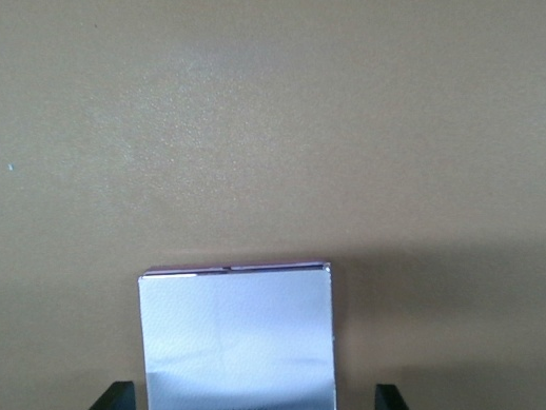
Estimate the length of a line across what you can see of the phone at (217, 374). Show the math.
Physical span: about 7.4 cm
Endpoints: (145, 378), (334, 368)
Apparent span = sqrt((334 - 145)^2 + (378 - 368)^2) = 189 px
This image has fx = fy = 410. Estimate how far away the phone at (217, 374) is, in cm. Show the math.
Depth = focal length * physical span / apparent span = 410 * 7.4 / 189 = 16.1 cm
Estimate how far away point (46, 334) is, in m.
0.177
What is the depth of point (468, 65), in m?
0.162
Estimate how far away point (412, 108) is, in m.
0.164
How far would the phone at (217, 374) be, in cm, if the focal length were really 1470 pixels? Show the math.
Depth = focal length * physical span / apparent span = 1470 * 7.4 / 189 = 57.6 cm
